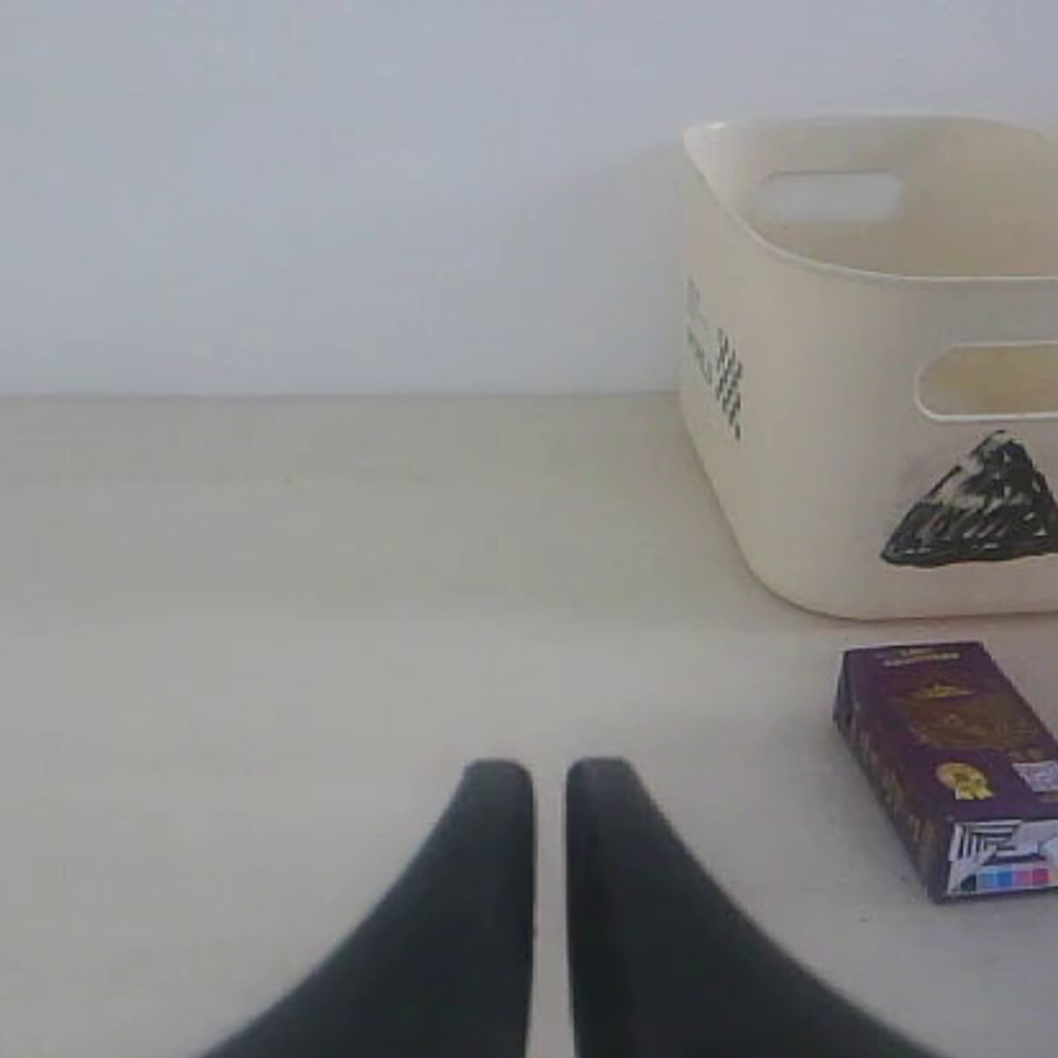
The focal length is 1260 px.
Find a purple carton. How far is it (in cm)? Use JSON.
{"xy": [997, 813], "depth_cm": 35.3}
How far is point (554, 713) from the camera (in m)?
0.45
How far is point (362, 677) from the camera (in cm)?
46.0
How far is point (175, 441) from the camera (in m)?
0.62
